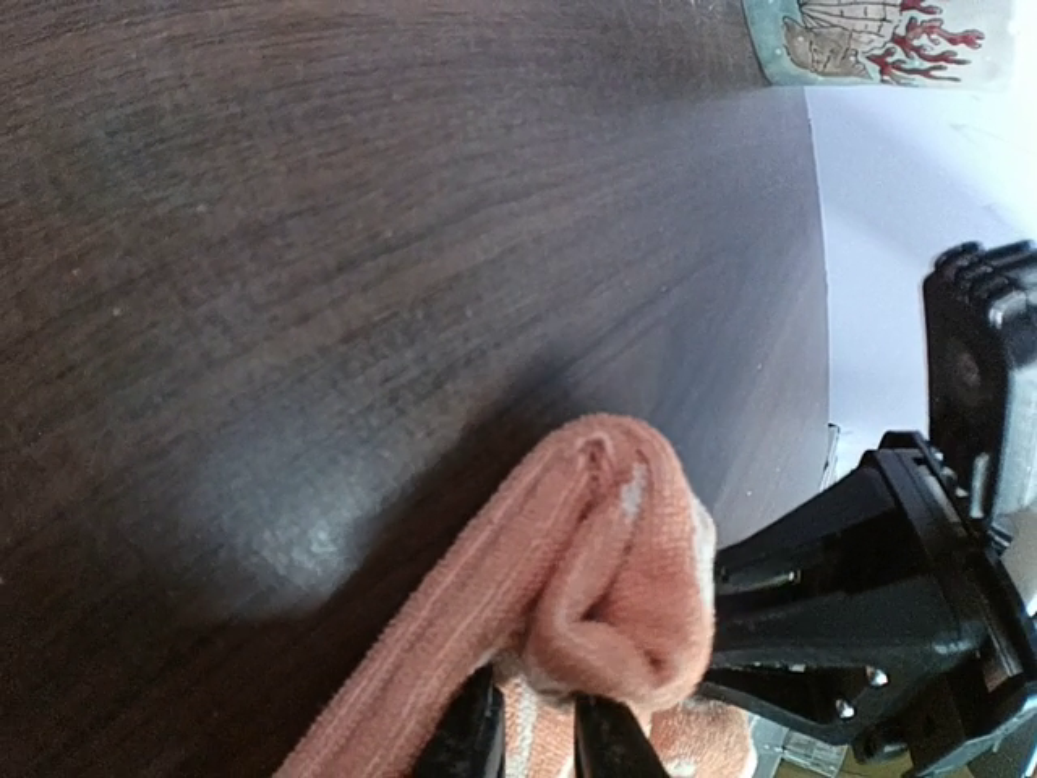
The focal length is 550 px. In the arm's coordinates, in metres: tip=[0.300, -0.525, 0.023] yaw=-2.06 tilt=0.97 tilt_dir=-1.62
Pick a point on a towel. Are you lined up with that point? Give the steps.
Towel: pixel (574, 584)
Going straight down, the gripper lands at: (538, 687)
Offset right in the picture ≈ -0.002 m
Offset up in the picture ≈ 0.026 m
Picture right, in the arm's axes = (cos(yaw), sin(yaw)) = (cos(-2.06), sin(-2.06)) = (-0.470, -0.883)
Picture up, in the arm's axes = (-sin(yaw), cos(yaw)) = (0.883, -0.470)
Move = offset right × picture right + offset up × picture up = -0.002 × (-0.470, -0.883) + 0.026 × (0.883, -0.470) = (0.024, -0.010) m
Goal = tip + move = (0.300, -0.525) + (0.024, -0.010) = (0.324, -0.535) m
Length of the move = √(0.024² + (-0.010)²) = 0.026 m
Lined up (within 0.02 m)? 0.026 ≥ 0.02, so no
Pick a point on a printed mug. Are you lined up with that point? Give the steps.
Printed mug: pixel (812, 41)
Going straight down, the gripper lands at: (538, 687)
Offset right in the picture ≈ 0.183 m
Offset up in the picture ≈ 0.227 m
Picture right, in the arm's axes = (cos(yaw), sin(yaw)) = (cos(-2.06), sin(-2.06)) = (-0.470, -0.883)
Picture up, in the arm's axes = (-sin(yaw), cos(yaw)) = (0.883, -0.470)
Move = offset right × picture right + offset up × picture up = 0.183 × (-0.470, -0.883) + 0.227 × (0.883, -0.470) = (0.114, -0.268) m
Goal = tip + move = (0.300, -0.525) + (0.114, -0.268) = (0.414, -0.793) m
Length of the move = √(0.114² + (-0.268)²) = 0.291 m
Lined up (within 0.02 m)? 0.291 ≥ 0.02, so no
